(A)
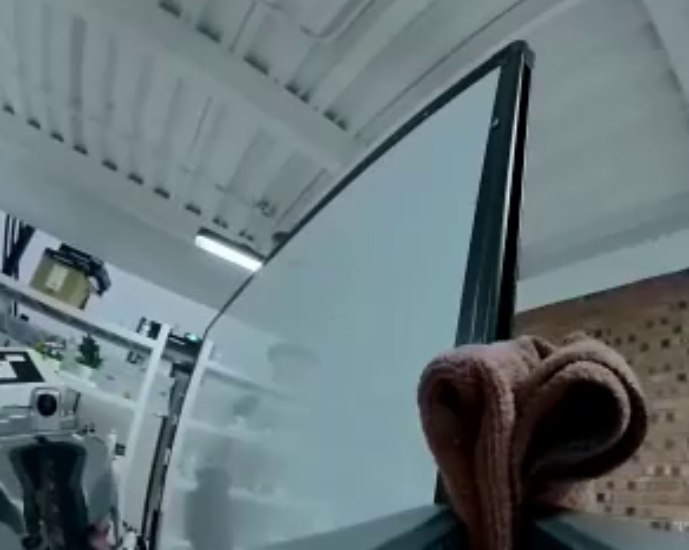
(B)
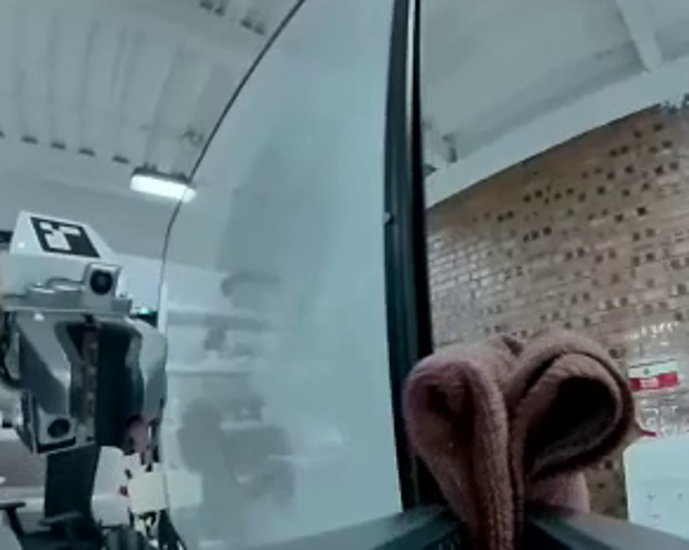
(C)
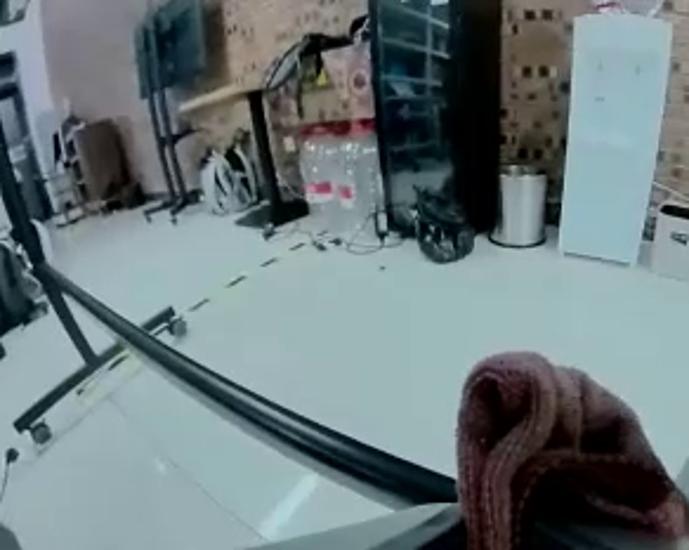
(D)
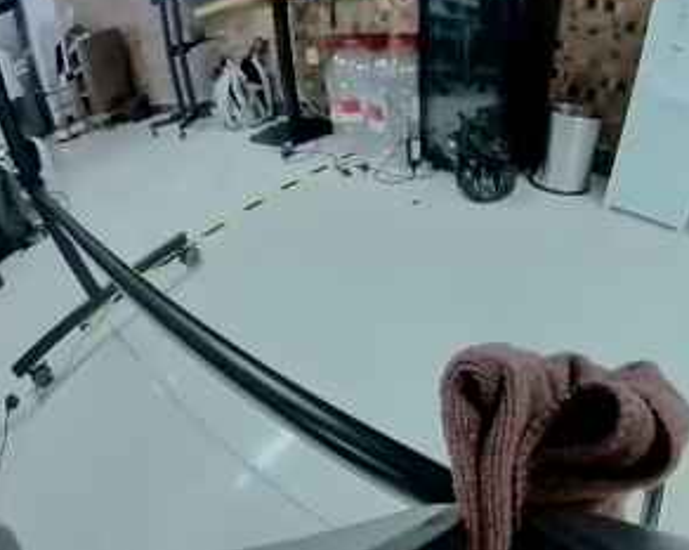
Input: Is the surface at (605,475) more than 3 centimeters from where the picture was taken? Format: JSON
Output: {"value": true}
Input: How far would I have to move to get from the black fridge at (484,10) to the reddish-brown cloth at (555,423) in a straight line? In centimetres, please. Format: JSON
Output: {"value_cm": 126}
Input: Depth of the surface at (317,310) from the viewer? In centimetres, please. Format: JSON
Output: {"value_cm": 81}
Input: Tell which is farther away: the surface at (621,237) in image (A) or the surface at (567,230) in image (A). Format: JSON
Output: {"value": "surface at (567,230) in image (A)"}
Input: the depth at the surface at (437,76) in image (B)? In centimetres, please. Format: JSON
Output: {"value_cm": 182}
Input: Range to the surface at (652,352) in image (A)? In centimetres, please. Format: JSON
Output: {"value_cm": 109}
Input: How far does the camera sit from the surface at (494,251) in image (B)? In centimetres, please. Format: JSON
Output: {"value_cm": 183}
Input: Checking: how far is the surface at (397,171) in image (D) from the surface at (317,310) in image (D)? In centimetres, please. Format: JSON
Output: {"value_cm": 78}
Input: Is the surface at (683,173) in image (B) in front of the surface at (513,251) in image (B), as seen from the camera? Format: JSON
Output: {"value": true}
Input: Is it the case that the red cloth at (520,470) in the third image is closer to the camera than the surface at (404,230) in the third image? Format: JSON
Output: {"value": true}
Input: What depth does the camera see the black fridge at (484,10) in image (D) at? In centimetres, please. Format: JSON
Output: {"value_cm": 94}
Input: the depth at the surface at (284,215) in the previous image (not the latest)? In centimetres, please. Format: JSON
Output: {"value_cm": 208}
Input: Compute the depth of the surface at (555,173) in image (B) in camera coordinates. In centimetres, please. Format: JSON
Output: {"value_cm": 157}
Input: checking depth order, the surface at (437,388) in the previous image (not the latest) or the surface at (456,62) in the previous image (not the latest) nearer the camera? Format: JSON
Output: {"value": "surface at (437,388) in the previous image (not the latest)"}
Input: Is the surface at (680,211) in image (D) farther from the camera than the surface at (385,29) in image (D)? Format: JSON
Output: {"value": false}
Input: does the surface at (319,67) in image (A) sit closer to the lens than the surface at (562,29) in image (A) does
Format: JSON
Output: {"value": false}
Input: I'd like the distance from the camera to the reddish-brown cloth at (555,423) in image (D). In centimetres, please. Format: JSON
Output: {"value_cm": 8}
